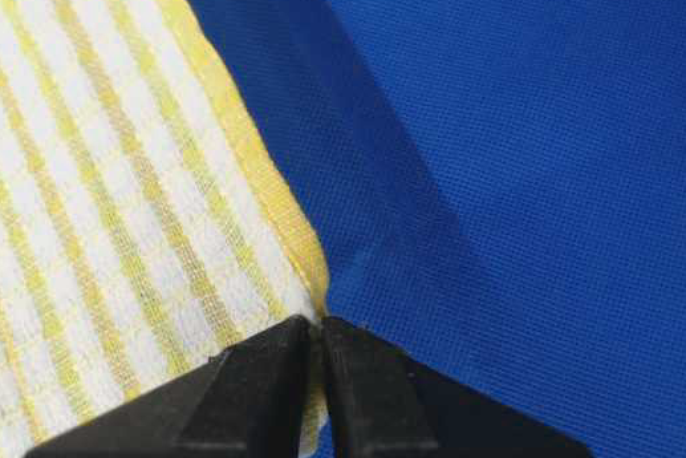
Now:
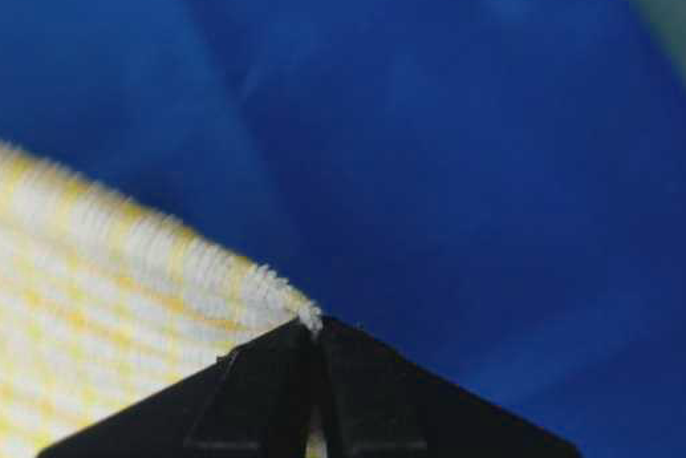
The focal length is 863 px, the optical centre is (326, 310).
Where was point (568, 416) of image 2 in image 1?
[575, 205]
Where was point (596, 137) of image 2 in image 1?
out of view
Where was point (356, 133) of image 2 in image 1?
out of view
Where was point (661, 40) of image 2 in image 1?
out of view
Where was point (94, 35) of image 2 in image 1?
out of view
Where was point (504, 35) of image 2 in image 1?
out of view
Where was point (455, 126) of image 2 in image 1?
out of view
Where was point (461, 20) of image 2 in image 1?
out of view
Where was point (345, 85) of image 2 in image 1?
out of view
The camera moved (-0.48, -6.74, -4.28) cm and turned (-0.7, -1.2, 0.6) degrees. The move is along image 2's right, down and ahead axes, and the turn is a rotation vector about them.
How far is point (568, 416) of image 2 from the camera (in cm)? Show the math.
Match in image 1: (575, 205)
Lens distortion: small
Without the rotation = (575, 205) rotated by (0.7, 1.2, -0.6) degrees = (594, 191)
Shift in y = 191 - 416 = -225 px
Pixels from centre = 191 - 310 = -119 px
Depth = (focal length * move down - pixels from centre * move ahead) / shift = (863 * (-6.74) - (-119) * (-4.28)) / (-225) = (-5816.62 - 509.32) / (-225) = -6325.94 / (-225) = 28.1 cm
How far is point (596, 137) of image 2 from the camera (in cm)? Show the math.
Match in image 1: out of view, so can't triangulate
Estimated depth ~ 30.6 cm
